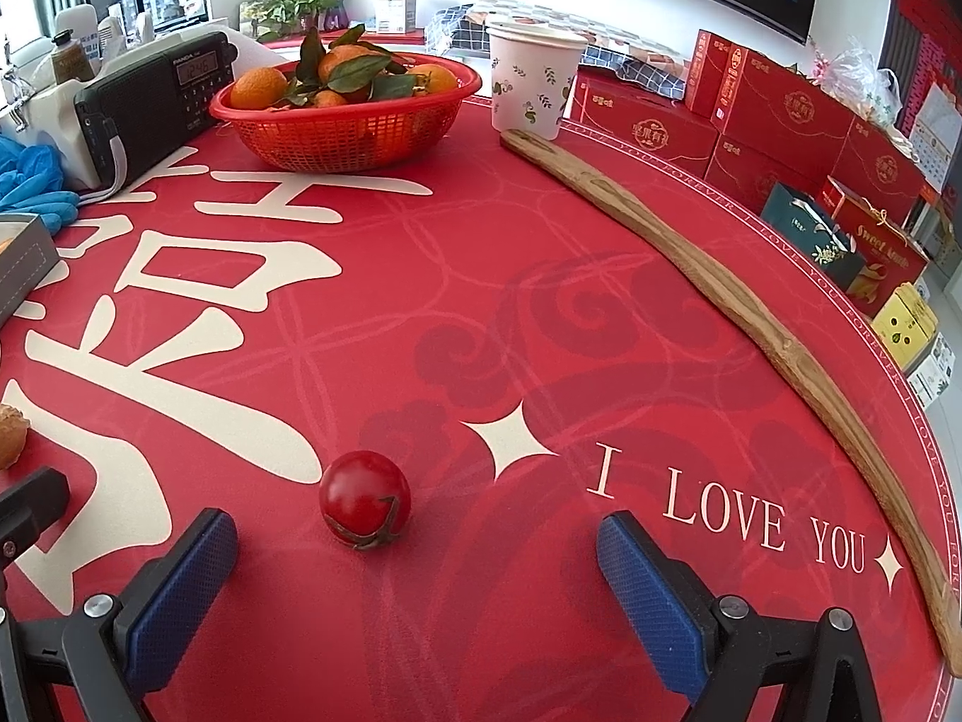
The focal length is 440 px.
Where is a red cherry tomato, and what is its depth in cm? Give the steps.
Location: (363, 490)
Edge pixels: (353, 451), (376, 545)
Size in the image = sqrt((376 - 353)^2 + (545 - 451)^2) = 97 px
Actual size: about 2.4 cm
Depth = focal length * actual size / size in the image = 440 * 2.4 / 97 = 10.9 cm
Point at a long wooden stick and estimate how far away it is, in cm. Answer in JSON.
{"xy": [791, 359], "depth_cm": 14.4}
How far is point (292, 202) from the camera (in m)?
0.216
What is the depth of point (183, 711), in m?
0.081
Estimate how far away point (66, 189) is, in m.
0.248
